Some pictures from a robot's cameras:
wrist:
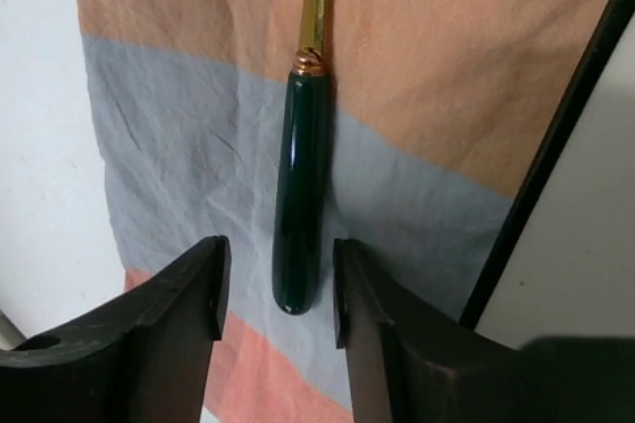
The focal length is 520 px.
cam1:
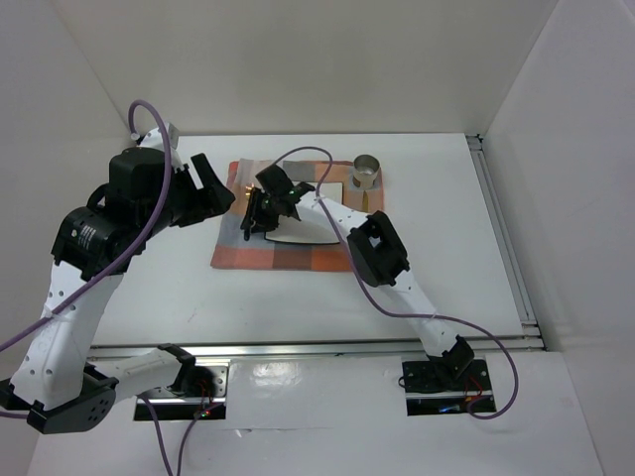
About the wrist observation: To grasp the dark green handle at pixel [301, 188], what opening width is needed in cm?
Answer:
1.3 cm.
